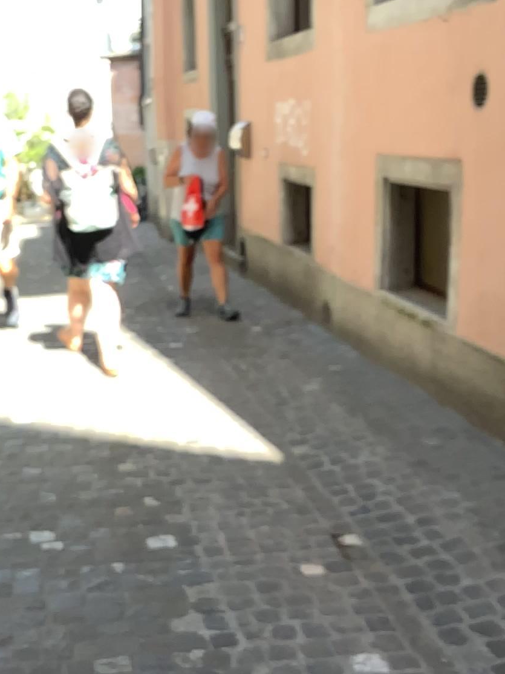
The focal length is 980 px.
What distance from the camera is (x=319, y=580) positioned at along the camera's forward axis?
10.2 ft

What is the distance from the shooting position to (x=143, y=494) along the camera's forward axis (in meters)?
3.82

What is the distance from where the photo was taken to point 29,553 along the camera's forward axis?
3245 mm

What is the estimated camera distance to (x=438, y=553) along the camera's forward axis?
3278 millimetres

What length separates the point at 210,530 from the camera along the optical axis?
11.5 feet

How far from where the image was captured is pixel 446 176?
4641 millimetres

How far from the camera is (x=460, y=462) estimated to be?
13.2ft

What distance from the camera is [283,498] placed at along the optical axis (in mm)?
3799
